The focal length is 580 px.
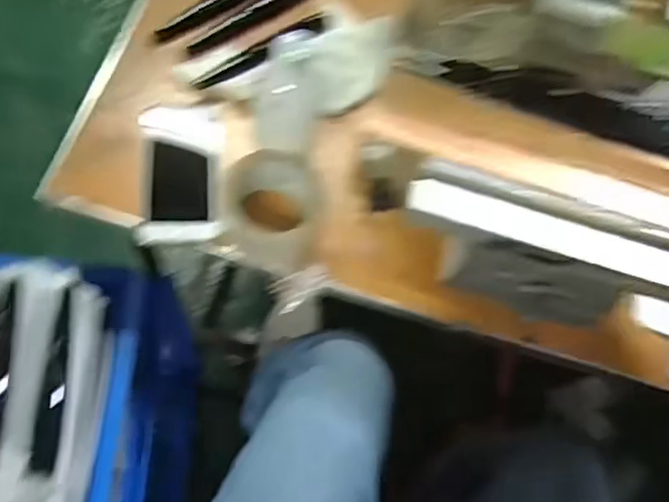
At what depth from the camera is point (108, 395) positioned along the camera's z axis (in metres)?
0.567

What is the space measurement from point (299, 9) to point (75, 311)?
41.8 centimetres

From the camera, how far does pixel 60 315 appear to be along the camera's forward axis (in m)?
0.523

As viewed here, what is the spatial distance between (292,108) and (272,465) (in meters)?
0.315

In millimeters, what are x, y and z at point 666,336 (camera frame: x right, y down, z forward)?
(307, 84, 589)

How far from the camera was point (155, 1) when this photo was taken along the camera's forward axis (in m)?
0.670

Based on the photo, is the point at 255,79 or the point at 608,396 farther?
the point at 608,396

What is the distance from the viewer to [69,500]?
0.495m

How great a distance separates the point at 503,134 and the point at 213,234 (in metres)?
0.296

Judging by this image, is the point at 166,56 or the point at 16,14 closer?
the point at 166,56

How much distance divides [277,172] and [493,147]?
0.234 meters

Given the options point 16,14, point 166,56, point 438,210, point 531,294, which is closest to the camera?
point 438,210

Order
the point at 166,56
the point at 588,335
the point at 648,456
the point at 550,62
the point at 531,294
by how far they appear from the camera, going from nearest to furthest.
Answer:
1. the point at 531,294
2. the point at 550,62
3. the point at 588,335
4. the point at 166,56
5. the point at 648,456

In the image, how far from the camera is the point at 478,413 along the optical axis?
1035 millimetres

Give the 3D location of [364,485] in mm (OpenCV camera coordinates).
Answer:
(27, 219, 529)

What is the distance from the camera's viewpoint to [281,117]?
53.2 cm

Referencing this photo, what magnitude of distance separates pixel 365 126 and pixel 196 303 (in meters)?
0.885

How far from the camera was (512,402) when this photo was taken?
3.379 feet

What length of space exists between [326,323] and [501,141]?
675 millimetres

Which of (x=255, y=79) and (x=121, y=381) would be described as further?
(x=255, y=79)

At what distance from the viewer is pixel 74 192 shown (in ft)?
1.788

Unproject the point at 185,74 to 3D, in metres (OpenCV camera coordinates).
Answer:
(-0.166, -0.191, 0.642)

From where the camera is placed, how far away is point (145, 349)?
0.699 metres
